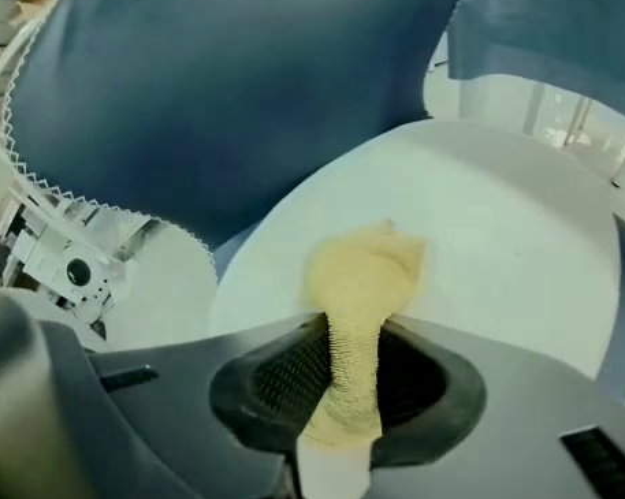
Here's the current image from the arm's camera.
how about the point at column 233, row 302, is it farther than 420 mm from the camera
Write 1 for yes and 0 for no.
0
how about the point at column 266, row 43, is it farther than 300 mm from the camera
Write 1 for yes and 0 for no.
0
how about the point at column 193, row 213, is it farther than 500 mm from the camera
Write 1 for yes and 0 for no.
0
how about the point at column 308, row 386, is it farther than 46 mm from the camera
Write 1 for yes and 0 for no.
1
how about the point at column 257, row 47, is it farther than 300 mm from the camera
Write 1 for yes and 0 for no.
0
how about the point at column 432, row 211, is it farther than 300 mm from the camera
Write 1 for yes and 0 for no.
0
